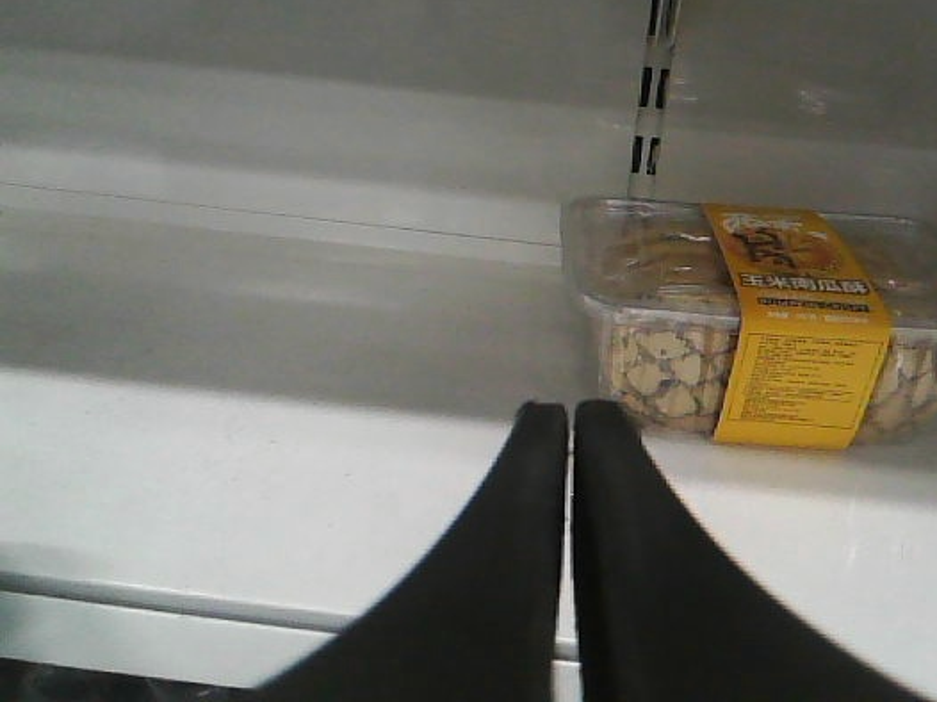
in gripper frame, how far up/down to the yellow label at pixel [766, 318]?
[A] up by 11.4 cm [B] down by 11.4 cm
B
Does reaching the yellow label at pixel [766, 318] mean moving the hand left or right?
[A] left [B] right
B
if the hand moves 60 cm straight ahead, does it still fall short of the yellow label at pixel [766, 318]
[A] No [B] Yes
A
